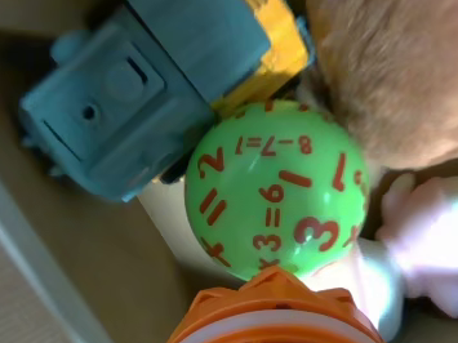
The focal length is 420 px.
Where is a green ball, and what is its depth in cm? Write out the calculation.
Location: (275, 176)
Endpoints: (186, 195), (367, 183)
Apparent span = sqrt((367 - 186)^2 + (195 - 183)^2) = 181 px
True span ≈ 5.8 cm
Distance from the camera = focal length * true span / apparent span = 420 * 5.8 / 181 = 13.5 cm
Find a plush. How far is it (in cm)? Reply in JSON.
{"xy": [434, 74], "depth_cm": 12.0}
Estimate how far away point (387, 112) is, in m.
0.132
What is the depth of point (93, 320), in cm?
12.1
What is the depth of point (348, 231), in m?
0.134
